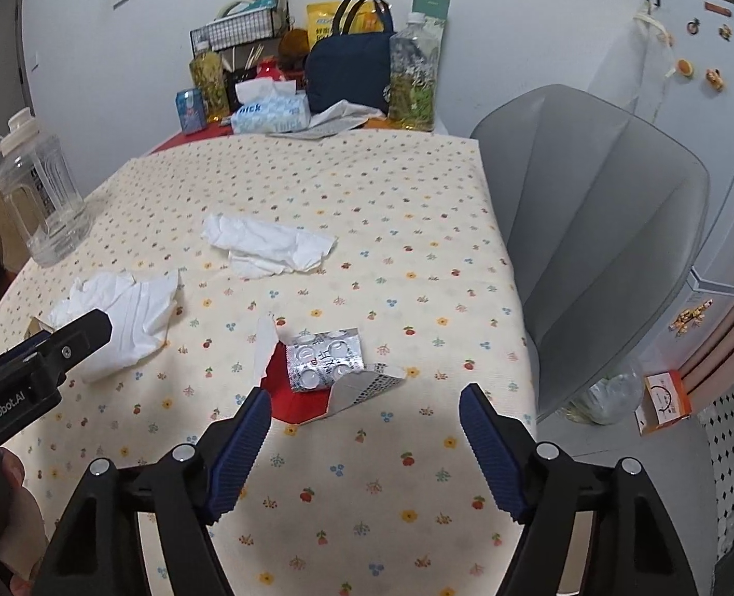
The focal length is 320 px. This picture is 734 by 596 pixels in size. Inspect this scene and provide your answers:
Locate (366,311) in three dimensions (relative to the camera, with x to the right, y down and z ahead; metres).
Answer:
(0.000, 0.009, 0.227)

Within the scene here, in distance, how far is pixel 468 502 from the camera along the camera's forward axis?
13.6cm

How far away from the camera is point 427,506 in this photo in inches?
5.37

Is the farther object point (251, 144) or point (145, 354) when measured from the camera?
point (251, 144)

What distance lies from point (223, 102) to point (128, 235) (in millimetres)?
566

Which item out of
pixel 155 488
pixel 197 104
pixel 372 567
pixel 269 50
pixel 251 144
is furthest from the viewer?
pixel 269 50

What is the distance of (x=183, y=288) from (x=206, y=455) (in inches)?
8.37

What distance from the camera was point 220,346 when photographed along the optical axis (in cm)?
20.4

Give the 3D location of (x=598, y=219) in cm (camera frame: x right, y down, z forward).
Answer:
(37.7, -13.0, 40.7)

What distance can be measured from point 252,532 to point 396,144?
1.626 ft

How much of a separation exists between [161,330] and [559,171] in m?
0.615

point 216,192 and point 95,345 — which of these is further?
point 216,192

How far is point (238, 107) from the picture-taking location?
27.67 inches

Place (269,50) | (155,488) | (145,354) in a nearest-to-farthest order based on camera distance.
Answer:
(155,488) → (145,354) → (269,50)

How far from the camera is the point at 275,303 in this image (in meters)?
0.231

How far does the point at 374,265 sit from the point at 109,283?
0.254 metres

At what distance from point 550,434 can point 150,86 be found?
5.940ft

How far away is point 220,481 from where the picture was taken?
63 mm

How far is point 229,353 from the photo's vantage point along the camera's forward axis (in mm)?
200

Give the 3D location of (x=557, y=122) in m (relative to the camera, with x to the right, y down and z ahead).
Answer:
(0.349, -0.324, 0.440)

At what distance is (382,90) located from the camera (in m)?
0.529

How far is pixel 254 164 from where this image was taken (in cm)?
41.5

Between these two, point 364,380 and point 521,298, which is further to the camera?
point 521,298
